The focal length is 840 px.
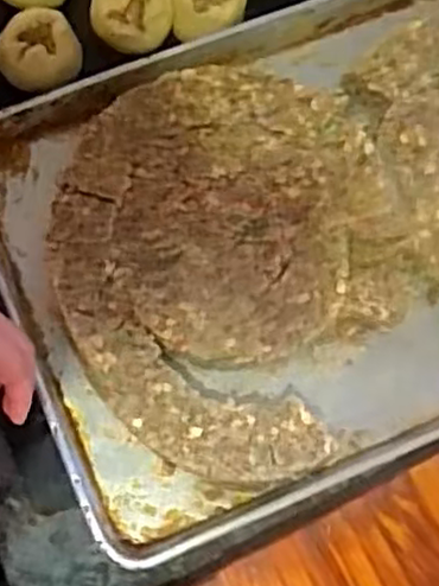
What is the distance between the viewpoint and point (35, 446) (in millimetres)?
694

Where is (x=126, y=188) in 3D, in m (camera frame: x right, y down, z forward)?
(-0.080, -0.090, 0.706)

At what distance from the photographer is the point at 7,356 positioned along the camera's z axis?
0.546 metres

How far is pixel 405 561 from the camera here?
2.136 feet

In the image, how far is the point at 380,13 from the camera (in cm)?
82.2

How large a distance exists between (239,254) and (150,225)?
3.07 inches

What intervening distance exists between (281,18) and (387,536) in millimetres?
462

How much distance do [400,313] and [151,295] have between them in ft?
0.675

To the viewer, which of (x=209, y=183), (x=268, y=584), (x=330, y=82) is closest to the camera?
(x=268, y=584)

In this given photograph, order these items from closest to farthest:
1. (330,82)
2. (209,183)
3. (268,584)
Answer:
1. (268,584)
2. (209,183)
3. (330,82)

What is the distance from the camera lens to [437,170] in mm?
730

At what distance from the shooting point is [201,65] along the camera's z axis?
0.744m

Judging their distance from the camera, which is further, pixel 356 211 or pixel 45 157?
pixel 45 157

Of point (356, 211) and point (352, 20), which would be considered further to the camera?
point (352, 20)

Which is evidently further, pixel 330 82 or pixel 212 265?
pixel 330 82

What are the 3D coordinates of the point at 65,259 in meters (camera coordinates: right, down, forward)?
(-0.126, -0.028, 0.679)

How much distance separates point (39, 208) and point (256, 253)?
20.6cm

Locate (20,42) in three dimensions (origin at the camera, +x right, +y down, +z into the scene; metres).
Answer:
(-0.180, -0.227, 0.737)

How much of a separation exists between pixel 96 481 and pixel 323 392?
20.8 centimetres

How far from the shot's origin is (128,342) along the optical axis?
66.7 centimetres

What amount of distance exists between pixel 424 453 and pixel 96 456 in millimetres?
264

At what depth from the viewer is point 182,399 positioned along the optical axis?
0.656 meters

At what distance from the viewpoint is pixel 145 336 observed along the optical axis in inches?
26.41
